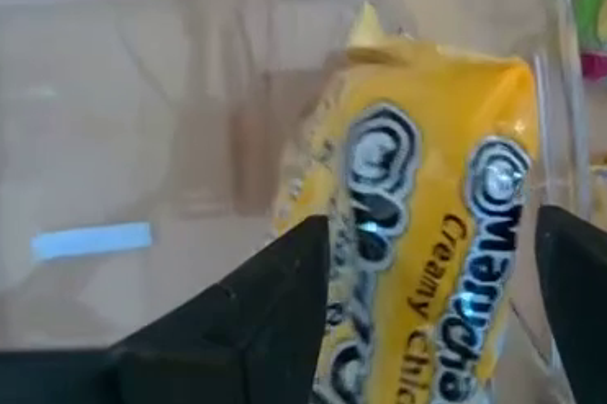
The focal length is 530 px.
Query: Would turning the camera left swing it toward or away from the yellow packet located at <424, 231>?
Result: away from
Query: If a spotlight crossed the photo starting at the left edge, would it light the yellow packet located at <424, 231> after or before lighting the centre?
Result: after
